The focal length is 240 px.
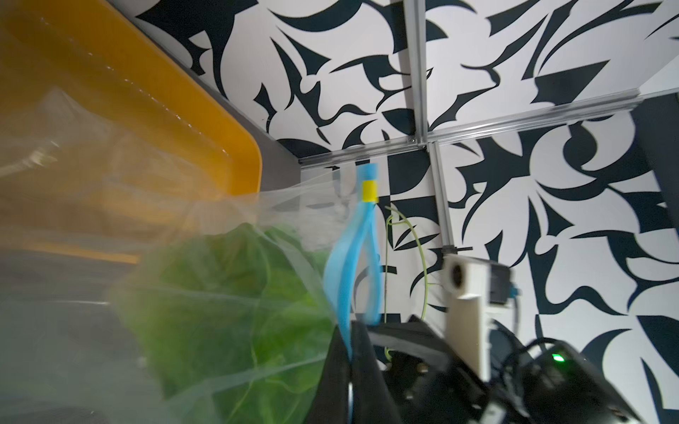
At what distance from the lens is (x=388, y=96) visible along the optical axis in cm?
57.3

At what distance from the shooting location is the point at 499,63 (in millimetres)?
487

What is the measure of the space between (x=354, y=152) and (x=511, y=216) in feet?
1.591

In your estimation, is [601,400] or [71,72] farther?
[71,72]

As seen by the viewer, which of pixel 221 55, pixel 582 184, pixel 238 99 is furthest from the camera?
pixel 582 184

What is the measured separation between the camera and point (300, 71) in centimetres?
48.9

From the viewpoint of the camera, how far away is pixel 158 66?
316mm

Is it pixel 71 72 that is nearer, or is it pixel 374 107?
pixel 71 72

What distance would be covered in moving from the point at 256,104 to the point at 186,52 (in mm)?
165

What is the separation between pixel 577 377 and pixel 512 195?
557mm

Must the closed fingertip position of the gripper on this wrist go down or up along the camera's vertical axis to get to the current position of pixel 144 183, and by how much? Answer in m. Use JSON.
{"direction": "up", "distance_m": 0.077}

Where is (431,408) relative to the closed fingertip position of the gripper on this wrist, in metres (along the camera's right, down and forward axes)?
(0.061, 0.088, 0.076)

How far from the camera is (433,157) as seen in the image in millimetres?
701

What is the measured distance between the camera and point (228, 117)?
0.410 m

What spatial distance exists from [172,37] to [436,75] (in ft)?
1.641

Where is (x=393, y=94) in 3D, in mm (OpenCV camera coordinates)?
(112, -243, 566)

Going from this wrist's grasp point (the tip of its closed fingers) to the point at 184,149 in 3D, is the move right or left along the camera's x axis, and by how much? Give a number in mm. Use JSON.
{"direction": "left", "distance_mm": 268}

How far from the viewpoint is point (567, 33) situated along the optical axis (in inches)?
16.92

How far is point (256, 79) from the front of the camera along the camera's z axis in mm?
495

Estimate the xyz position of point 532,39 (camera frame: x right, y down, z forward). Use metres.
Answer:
(0.345, -0.286, 0.437)

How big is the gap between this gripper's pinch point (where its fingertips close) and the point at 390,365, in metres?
0.133

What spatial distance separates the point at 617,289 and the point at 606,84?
44.7cm

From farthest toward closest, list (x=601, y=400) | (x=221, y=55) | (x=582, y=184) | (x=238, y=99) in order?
(x=582, y=184), (x=238, y=99), (x=221, y=55), (x=601, y=400)

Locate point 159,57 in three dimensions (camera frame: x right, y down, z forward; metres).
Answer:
(-0.243, -0.178, 0.307)

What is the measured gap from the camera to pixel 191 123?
0.399 m

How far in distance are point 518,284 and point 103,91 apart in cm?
85.2

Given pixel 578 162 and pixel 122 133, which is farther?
pixel 578 162
